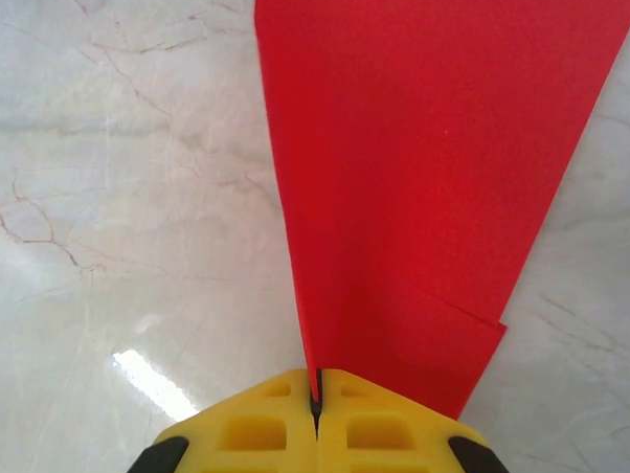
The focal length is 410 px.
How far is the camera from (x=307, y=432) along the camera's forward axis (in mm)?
64

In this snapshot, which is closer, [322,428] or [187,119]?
[322,428]

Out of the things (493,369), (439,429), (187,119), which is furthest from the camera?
(187,119)

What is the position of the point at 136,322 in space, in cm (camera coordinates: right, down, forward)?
(-4.8, 2.3, 11.0)

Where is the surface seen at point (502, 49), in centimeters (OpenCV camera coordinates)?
(4.8, -4.8, 10.5)

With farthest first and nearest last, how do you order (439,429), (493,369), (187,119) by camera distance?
(187,119), (493,369), (439,429)

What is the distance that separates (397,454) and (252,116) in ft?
0.304

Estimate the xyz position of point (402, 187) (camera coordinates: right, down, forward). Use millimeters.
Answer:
(22, -12, 103)

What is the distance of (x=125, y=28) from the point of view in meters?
0.130

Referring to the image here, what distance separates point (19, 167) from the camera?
12.6cm

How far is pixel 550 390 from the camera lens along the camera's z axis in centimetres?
9.2

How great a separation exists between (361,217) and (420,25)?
0.054 m

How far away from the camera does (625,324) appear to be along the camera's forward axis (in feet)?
0.303

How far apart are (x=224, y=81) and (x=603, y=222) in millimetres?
107

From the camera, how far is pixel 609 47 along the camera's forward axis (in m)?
0.103

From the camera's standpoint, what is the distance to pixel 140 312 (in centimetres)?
11.1

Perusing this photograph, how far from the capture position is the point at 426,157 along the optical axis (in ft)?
0.340

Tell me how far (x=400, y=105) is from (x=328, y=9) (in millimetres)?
36

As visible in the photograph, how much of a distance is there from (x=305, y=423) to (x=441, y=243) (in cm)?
5.5

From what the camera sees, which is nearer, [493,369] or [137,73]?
[493,369]

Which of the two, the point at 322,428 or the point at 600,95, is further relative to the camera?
the point at 600,95

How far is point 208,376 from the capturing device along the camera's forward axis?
0.104m
